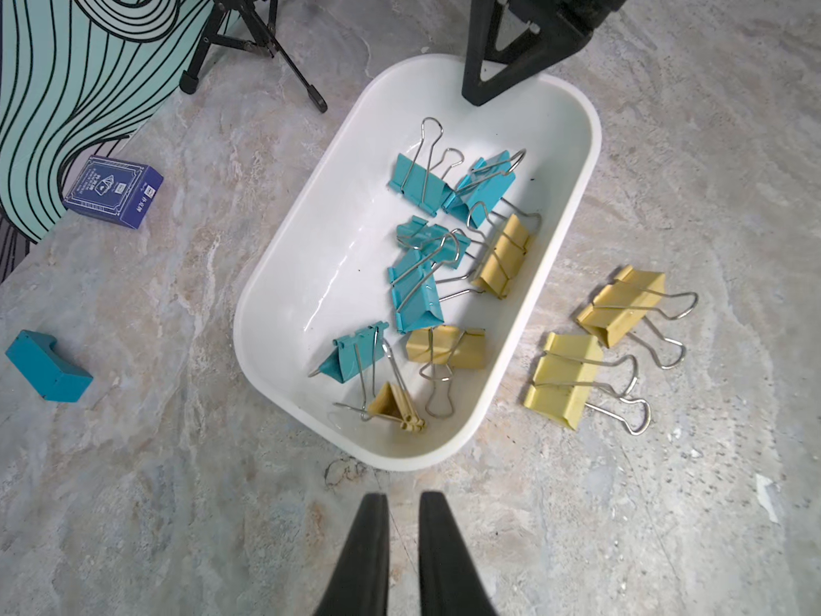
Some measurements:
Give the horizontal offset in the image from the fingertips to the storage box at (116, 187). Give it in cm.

left by 29.0 cm

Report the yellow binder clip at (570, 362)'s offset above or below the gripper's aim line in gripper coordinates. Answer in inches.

down by 1.2 in

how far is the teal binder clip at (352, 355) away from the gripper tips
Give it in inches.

approx. 5.1 in

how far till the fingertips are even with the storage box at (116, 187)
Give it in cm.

approx. 30.5 cm

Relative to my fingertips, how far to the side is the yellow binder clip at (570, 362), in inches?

right by 4.1 in

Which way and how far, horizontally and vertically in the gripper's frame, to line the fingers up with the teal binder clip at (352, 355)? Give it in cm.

left by 3.2 cm / down by 3.3 cm

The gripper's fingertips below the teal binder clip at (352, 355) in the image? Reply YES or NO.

YES

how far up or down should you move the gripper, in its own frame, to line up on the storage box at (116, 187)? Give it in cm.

up by 3.8 cm

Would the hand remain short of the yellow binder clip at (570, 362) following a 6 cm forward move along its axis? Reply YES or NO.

YES

